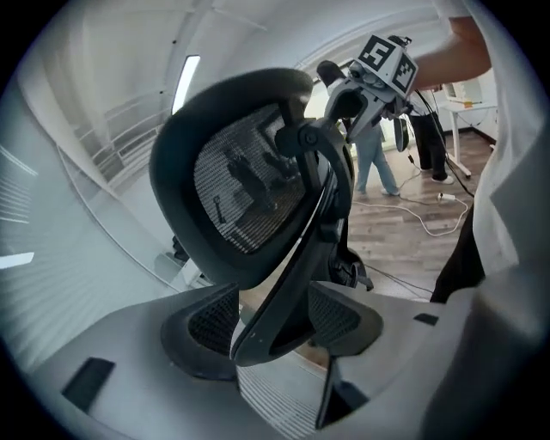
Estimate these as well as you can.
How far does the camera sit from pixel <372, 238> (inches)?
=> ~40.6 inches
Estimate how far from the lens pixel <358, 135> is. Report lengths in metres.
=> ~0.175 metres
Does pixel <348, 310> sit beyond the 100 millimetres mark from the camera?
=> No
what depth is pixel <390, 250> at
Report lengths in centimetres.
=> ~85.4 centimetres
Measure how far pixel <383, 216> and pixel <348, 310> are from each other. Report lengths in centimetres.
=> ~151.2 centimetres
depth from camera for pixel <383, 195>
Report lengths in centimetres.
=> ~128.2 centimetres
